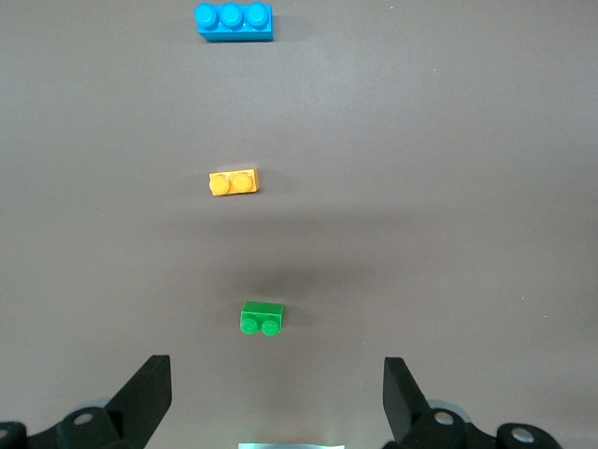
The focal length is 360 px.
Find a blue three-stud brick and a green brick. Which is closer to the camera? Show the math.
Blue three-stud brick: at (234, 20), depth ~ 43.7 cm
Green brick: at (262, 317), depth ~ 55.3 cm
Depths: 43.7 < 55.3
Closer to the camera: blue three-stud brick
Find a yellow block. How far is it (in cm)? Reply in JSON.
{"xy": [233, 181], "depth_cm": 50.8}
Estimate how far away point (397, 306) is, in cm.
59.1
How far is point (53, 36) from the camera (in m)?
0.493
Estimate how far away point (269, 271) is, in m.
0.578
